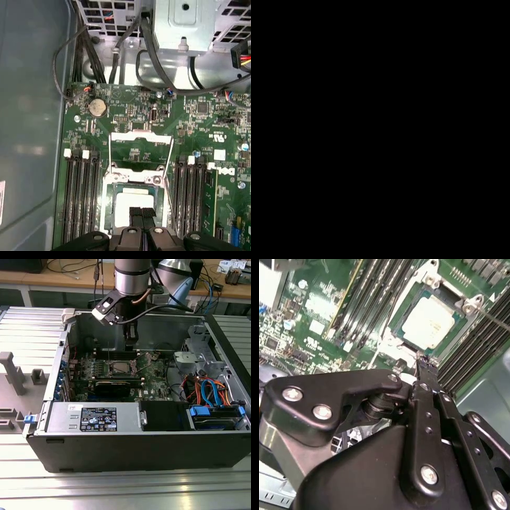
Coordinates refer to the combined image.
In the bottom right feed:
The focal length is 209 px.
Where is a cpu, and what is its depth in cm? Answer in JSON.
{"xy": [428, 321], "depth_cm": 20.7}
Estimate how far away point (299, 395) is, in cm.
7.1
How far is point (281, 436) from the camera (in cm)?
6.5
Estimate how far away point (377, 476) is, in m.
0.062
